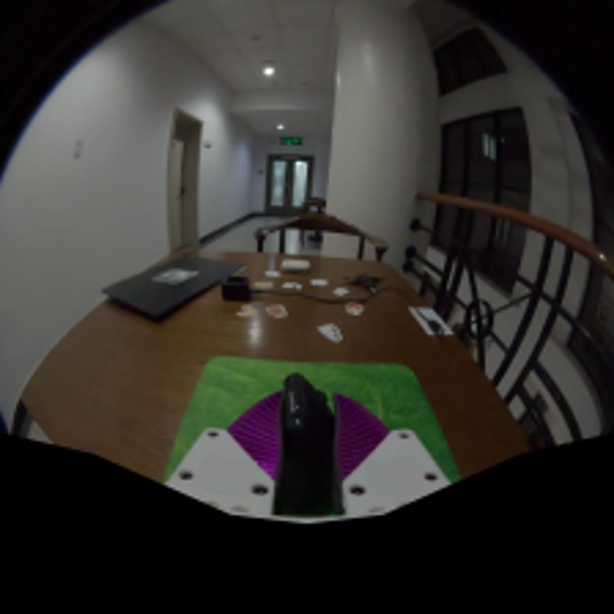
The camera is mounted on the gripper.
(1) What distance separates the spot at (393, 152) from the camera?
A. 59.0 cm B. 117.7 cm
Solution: B
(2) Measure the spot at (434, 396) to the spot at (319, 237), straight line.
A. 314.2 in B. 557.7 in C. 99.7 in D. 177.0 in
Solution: D
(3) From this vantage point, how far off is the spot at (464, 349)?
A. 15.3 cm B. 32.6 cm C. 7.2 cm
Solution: B
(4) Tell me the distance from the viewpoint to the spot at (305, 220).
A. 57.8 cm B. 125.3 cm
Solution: B
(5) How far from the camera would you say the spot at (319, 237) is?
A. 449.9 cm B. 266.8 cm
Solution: A
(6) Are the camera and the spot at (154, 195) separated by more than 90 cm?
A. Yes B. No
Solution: A
